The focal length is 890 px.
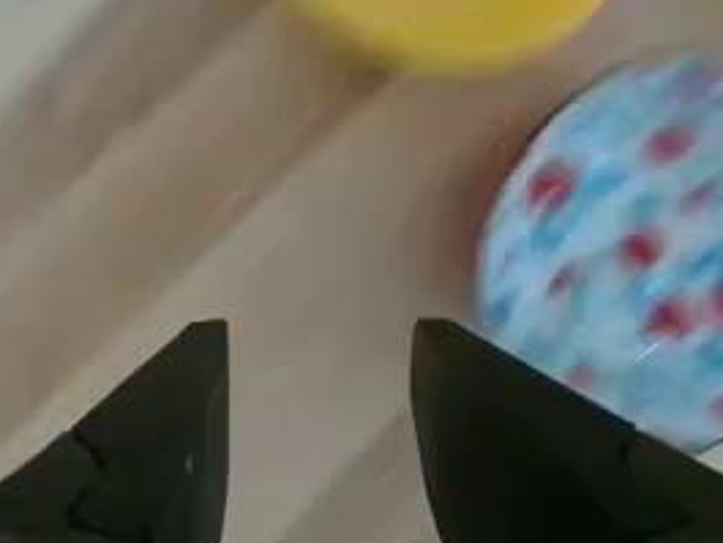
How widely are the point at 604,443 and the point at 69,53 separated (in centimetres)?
21.5

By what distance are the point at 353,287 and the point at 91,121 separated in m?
0.101

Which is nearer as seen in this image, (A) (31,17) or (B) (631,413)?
(A) (31,17)

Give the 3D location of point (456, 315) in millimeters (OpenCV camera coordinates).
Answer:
(31, 15, 312)

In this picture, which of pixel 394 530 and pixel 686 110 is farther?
pixel 394 530

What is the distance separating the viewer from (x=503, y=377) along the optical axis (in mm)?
91

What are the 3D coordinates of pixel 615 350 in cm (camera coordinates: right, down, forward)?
(7.5, 2.3, 28.2)

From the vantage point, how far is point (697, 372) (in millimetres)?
289

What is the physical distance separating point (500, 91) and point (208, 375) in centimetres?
22.8

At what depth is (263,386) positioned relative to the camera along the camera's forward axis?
0.968 ft

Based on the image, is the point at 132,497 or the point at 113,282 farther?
the point at 113,282

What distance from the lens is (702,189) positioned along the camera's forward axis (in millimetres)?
277

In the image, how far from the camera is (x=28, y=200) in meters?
0.254

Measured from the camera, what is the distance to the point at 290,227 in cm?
28.4

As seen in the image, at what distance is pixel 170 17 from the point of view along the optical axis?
25.5cm

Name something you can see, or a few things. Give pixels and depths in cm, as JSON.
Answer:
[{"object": "floral bowl", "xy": [667, 244], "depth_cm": 27.9}]

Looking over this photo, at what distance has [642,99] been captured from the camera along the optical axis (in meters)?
0.265

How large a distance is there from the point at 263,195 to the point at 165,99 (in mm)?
43
